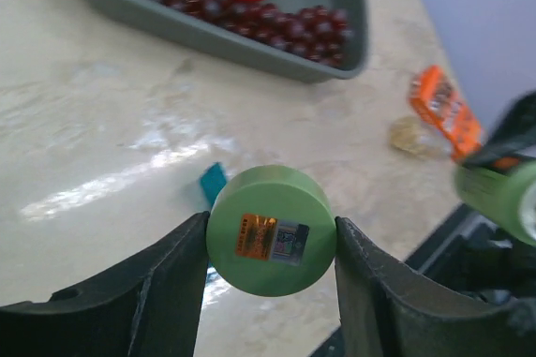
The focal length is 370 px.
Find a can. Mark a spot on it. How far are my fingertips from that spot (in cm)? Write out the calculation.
Where the fingertips would meet: pixel (271, 221), depth ≈ 14.8 cm
Can: pixel (532, 196), depth ≈ 19.2 cm
Ahead = object depth - fingertip depth = 19.2 - 14.8 = 4.4 cm
Right of the fingertips ≈ 13.6 cm
Down from the fingertips ≈ -0.6 cm
Total distance = √(ahead² + right² + down²) = √(4.4² + 13.6² + (-0.6)²) = 14.3 cm
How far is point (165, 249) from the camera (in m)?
0.099
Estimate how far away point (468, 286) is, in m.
0.554
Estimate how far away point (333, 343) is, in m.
0.406
